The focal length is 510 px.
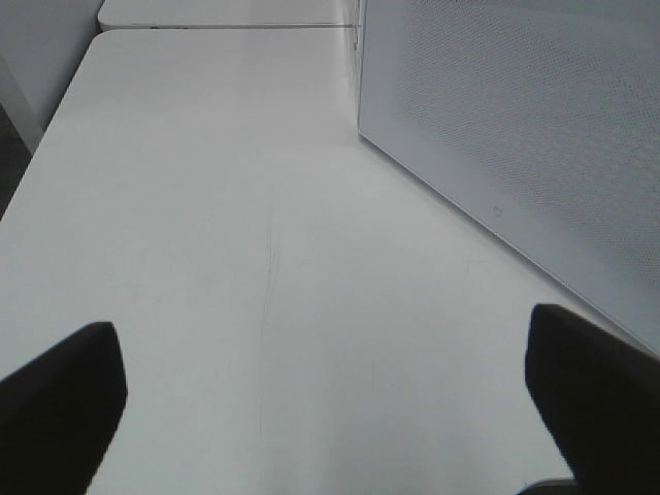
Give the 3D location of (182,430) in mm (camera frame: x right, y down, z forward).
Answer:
(-102, 144, 359)

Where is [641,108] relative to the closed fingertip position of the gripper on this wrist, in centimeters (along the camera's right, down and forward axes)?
(18.8, -10.1, 18.6)

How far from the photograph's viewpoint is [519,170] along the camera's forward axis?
40.6 centimetres

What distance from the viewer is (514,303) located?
0.425 m

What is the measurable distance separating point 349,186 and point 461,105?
5.69 inches

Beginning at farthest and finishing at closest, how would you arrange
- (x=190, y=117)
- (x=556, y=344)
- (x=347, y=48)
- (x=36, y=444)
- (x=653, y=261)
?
1. (x=347, y=48)
2. (x=190, y=117)
3. (x=653, y=261)
4. (x=556, y=344)
5. (x=36, y=444)

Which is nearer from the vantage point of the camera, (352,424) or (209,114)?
(352,424)

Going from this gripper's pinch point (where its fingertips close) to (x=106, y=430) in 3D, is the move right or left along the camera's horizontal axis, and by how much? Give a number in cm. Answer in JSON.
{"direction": "left", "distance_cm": 4.8}

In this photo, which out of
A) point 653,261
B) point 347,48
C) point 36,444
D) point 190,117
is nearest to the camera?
point 36,444

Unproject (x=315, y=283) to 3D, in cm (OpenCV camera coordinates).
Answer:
(-1.1, 5.0, 44.1)

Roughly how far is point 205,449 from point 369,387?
122 mm

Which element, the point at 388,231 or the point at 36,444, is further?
the point at 388,231

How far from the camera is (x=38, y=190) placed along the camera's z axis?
0.524m

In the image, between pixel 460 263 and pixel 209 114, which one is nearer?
pixel 460 263

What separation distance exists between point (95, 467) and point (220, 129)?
0.509m

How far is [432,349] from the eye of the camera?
39.8 centimetres

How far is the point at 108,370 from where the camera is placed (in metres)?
0.113

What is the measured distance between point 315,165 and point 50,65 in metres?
0.366

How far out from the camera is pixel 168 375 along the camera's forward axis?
0.387m

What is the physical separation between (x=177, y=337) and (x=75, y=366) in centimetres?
32.3

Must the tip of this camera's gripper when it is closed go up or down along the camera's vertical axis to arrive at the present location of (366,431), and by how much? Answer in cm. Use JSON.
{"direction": "down", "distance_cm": 11.2}

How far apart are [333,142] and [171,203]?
186 mm

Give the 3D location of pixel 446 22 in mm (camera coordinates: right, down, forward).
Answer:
(91, -157, 396)

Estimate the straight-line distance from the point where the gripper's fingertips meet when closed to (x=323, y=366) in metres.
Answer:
0.280

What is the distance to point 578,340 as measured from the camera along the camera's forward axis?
100mm

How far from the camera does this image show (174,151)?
0.560 m

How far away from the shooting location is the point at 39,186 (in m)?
0.528
